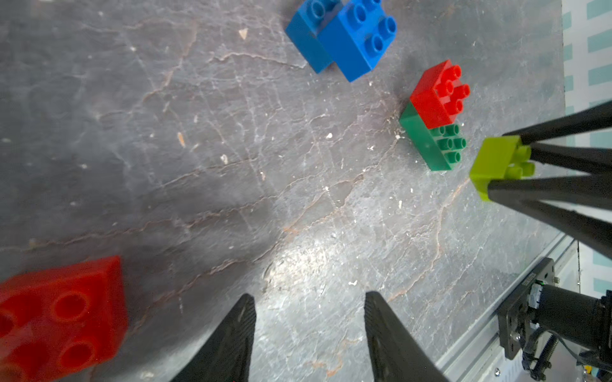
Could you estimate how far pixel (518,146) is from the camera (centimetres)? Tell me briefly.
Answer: In camera coordinates, pixel (518,146) has a depth of 13.8 cm.
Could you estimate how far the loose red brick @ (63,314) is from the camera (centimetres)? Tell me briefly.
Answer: In camera coordinates, the loose red brick @ (63,314) has a depth of 7.0 cm.
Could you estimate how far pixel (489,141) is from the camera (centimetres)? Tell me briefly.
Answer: In camera coordinates, pixel (489,141) has a depth of 15.0 cm.
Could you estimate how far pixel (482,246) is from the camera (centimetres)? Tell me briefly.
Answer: In camera coordinates, pixel (482,246) has a depth of 26.2 cm.
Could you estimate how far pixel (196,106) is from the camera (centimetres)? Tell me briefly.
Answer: In camera coordinates, pixel (196,106) has a depth of 10.9 cm.
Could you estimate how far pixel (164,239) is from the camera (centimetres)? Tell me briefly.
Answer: In camera coordinates, pixel (164,239) has a depth of 10.3 cm.
